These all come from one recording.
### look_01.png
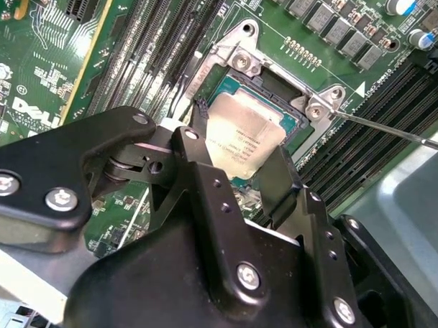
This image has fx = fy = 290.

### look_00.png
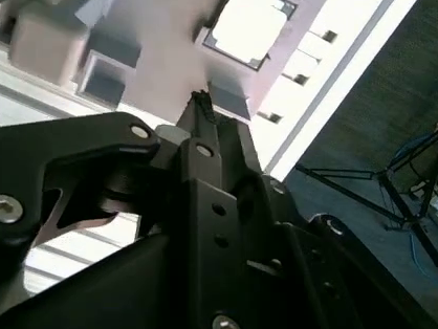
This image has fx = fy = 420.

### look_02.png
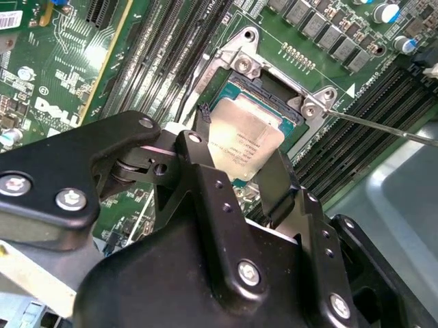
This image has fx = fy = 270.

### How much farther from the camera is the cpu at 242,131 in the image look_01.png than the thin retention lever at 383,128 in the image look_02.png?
0.035 m.

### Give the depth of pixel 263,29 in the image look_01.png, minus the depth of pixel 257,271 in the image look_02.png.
0.065 m.

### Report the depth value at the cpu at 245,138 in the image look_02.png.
~0.154 m.

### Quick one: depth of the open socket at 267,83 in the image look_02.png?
~0.151 m.

